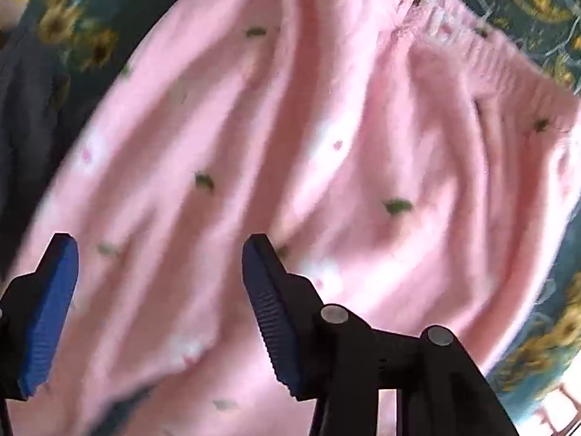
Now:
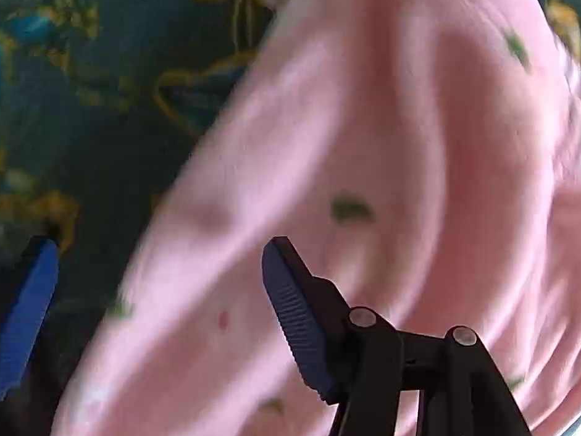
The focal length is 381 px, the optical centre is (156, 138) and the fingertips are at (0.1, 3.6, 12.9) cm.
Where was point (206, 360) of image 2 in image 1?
[169, 123]
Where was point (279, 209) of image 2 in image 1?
[219, 27]
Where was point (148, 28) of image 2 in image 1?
out of view
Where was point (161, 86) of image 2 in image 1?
out of view
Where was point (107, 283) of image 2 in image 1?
[122, 62]
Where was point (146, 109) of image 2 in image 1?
out of view
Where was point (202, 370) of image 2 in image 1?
[166, 131]
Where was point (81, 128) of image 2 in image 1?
out of view
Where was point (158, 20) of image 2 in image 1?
out of view
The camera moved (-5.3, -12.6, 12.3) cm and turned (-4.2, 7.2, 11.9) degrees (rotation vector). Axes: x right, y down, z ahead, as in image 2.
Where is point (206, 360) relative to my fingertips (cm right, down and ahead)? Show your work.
Same point in image 1: (169, 123)
Lens distortion: too large to triangulate
Depth ~ 14.7 cm
Right of the camera ~ 2.2 cm
Down from the camera ~ 9.8 cm
Offset = (right, down, depth) - fingertips = (2.2, 9.8, 14.7) - (0.1, 3.6, 12.9) = (2.1, 6.2, 1.8) cm
Would closing now pinch that exact spot? no
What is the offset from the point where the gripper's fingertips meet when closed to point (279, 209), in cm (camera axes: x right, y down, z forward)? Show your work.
Same point in image 1: (219, 27)
Lens distortion: small
With the camera's turn undone = (219, 27) rotated by (4.2, -7.2, -11.9) degrees = (144, -9)
Disparity in y = -9 - 209 = -218 px
Pixels from centre = -9 - 138 = -147 px
Depth = (focal length * move down - pixels from centre * move ahead) / disparity = (381 * (-12.6) - (-147) * 12.3) / (-218) = (-4800.6 - (-1808.1)) / (-218) = -2992.5 / (-218) = 13.7 cm
Right of the camera ~ 4.6 cm
Down from the camera ~ 2.7 cm
Offset = (right, down, depth) - fingertips = (4.6, 2.7, 13.7) - (0.1, 3.6, 12.9) = (4.5, -0.9, 0.8) cm
Would closing now pinch that exact spot? maybe
